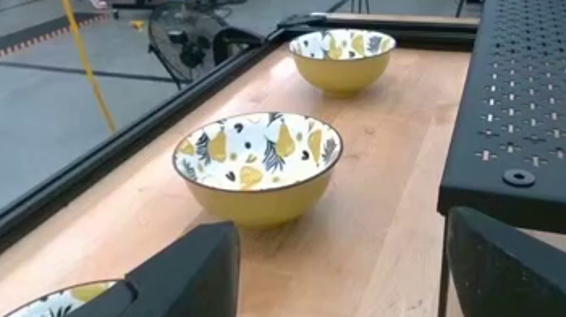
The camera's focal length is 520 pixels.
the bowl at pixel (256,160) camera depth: 0.435 m
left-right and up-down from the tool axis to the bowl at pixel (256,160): 0.040 m left, then 0.112 m down
